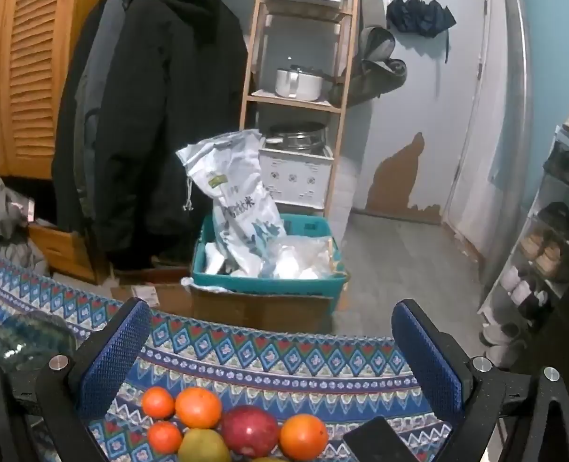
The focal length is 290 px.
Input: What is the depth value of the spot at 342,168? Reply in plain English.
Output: Estimated at 1184 mm.
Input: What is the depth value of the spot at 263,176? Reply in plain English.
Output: Estimated at 842 mm.
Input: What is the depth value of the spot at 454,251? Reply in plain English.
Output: Estimated at 1547 mm.
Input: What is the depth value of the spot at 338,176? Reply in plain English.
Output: Estimated at 1207 mm.
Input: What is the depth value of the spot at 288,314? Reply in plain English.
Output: Estimated at 693 mm.
